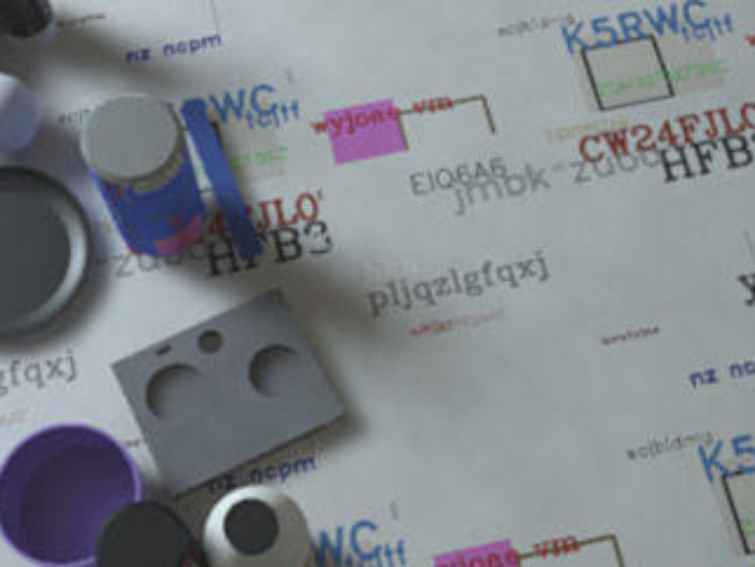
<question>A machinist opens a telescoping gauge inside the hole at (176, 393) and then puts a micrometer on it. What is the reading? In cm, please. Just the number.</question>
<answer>4.4</answer>
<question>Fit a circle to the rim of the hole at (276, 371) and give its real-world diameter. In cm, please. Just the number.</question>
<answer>3.9</answer>
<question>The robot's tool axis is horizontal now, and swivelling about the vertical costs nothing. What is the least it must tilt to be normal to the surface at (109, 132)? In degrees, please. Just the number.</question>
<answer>90</answer>
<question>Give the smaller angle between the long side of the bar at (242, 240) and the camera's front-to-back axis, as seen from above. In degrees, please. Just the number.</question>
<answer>26</answer>
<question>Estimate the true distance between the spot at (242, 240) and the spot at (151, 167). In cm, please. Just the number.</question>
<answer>12.2</answer>
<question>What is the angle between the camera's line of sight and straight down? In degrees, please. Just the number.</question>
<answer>22</answer>
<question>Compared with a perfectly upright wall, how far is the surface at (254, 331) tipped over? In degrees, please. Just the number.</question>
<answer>90</answer>
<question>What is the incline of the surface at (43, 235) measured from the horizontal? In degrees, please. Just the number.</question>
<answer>0</answer>
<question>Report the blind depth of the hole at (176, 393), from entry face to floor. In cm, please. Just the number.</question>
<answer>0.7</answer>
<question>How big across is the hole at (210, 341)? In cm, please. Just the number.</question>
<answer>1.8</answer>
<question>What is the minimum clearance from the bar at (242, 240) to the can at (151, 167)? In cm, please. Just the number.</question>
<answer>0.9</answer>
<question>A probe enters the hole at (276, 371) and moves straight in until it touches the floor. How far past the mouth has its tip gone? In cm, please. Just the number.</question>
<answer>0.8</answer>
